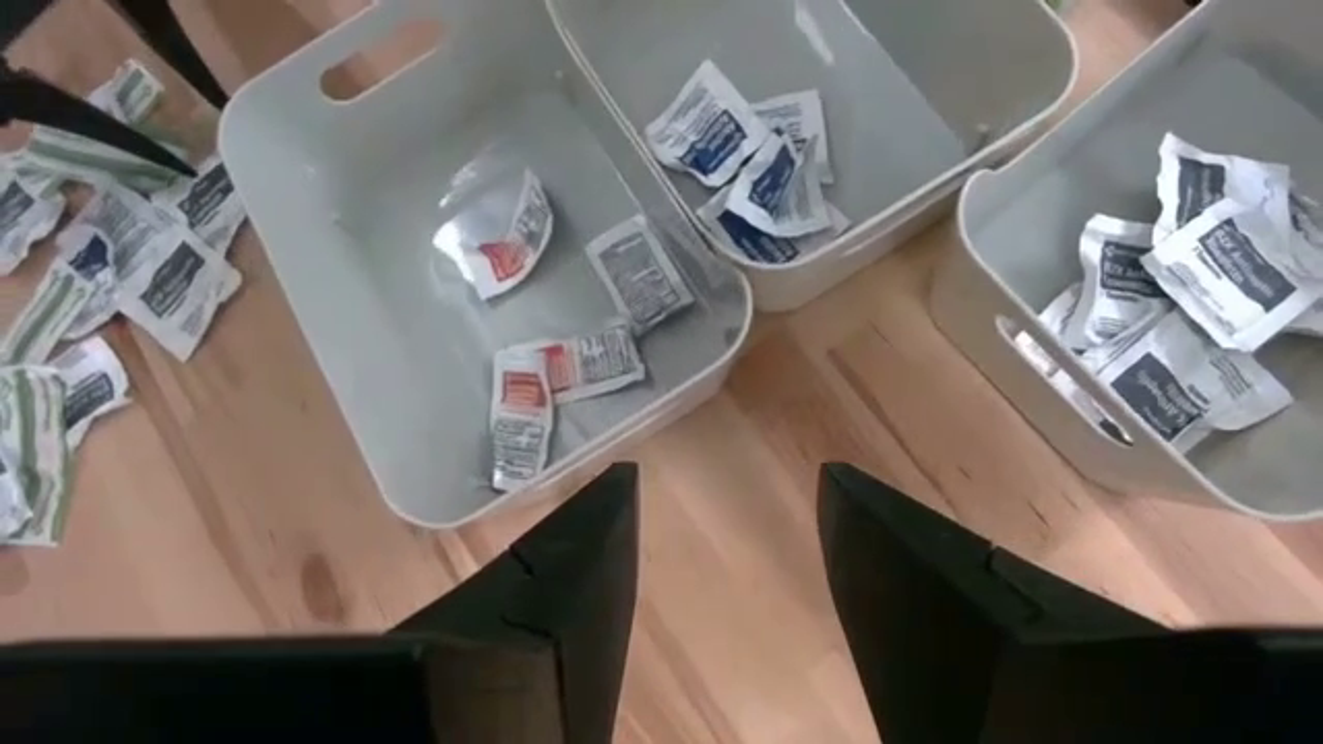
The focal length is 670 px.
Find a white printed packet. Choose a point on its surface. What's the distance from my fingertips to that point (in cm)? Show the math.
Where the fingertips would meet: pixel (738, 485), depth ≈ 10.9 cm
White printed packet: pixel (521, 389), depth ≈ 29.4 cm
Forward = object depth − fingertip depth = 29.4 − 10.9 = 18.5 cm
Right of the fingertips ≈ -7.7 cm
Down from the fingertips ≈ -1.1 cm
Distance = √(forward² + right² + down²) = √(18.5² + (-7.7)² + (-1.1)²) = 20.1 cm
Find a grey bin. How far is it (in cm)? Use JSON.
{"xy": [1224, 83], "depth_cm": 28.6}
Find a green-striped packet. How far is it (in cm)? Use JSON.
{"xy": [67, 290], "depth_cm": 33.6}
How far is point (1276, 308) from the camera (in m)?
0.249
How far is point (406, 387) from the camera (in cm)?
28.9
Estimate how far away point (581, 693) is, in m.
0.068
